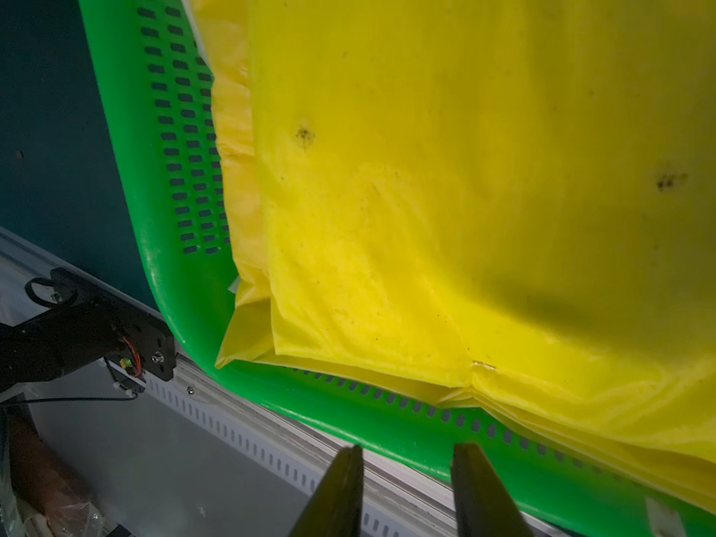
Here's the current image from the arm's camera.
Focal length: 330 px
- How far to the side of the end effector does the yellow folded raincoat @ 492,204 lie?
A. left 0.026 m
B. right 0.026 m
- B
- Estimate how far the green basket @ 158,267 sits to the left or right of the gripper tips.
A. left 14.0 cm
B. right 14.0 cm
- A
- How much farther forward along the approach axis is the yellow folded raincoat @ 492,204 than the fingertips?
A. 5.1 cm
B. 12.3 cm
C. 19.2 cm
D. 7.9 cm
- A
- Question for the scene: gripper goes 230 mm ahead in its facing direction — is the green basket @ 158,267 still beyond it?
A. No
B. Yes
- A
